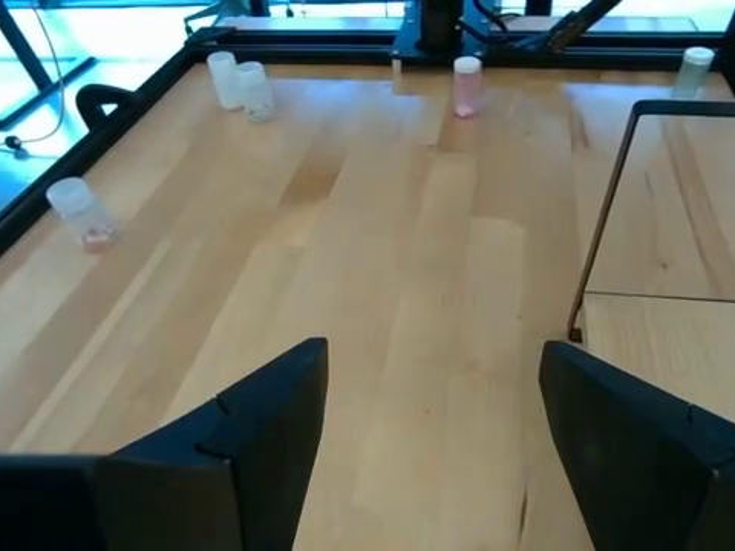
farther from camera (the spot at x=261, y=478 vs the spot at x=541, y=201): The spot at x=541, y=201
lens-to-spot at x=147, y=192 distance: 21.0in
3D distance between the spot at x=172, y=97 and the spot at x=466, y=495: 24.8in
